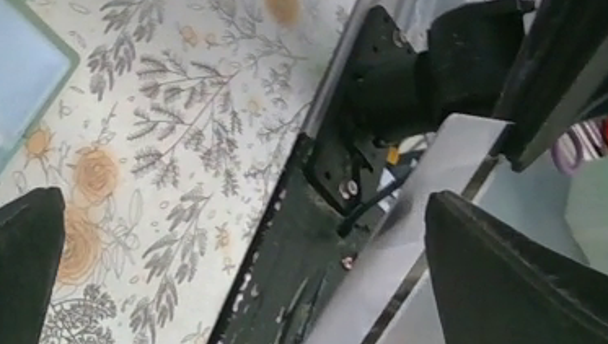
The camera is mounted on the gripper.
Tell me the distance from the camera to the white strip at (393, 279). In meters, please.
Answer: Approx. 0.178 m
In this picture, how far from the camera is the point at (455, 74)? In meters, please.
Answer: Approx. 0.475 m
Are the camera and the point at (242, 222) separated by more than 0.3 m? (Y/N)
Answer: Y
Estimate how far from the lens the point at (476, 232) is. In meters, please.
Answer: Approx. 0.116 m
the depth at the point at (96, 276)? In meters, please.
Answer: Approx. 0.363 m
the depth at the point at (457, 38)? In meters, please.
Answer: Approx. 0.480 m
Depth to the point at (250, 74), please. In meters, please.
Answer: Approx. 0.483 m
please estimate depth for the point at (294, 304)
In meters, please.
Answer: Approx. 0.472 m
